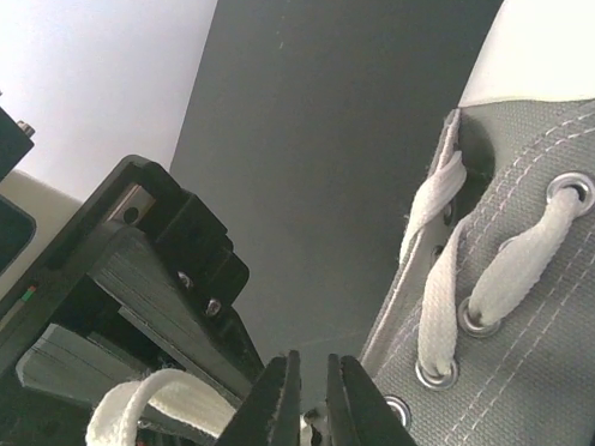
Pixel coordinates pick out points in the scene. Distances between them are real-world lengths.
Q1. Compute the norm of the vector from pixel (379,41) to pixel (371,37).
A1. About 0.4 in.

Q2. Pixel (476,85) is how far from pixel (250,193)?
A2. Approximately 10.4 in.

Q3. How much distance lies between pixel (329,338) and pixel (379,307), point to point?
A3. Just about 1.6 in.

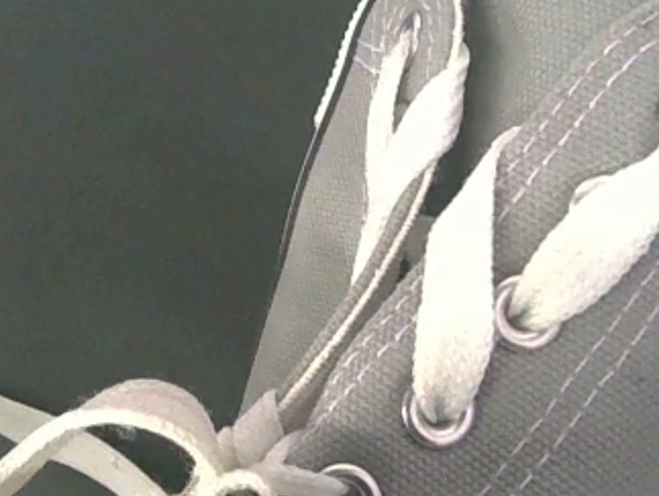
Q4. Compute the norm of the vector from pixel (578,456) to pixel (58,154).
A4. About 6.6 in.

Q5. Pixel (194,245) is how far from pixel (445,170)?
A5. Approximately 3.6 in.

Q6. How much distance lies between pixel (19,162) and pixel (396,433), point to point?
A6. Just about 6.5 in.

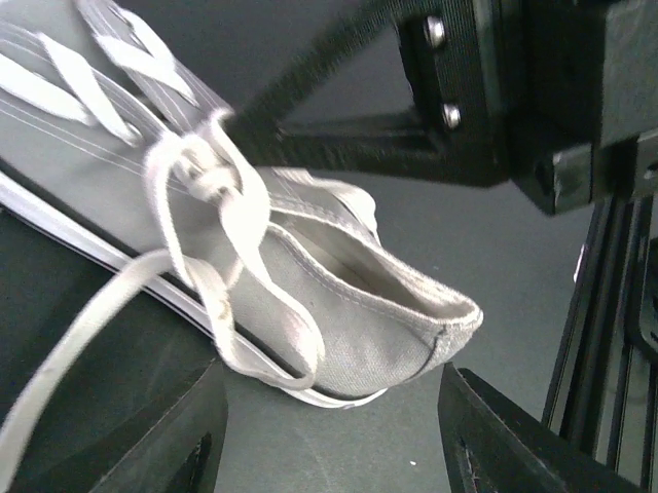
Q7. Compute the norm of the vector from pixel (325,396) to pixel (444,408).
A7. About 3.1 in.

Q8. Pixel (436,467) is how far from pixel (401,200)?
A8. Approximately 5.8 in.

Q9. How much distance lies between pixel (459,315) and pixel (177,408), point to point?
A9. Just about 3.7 in.

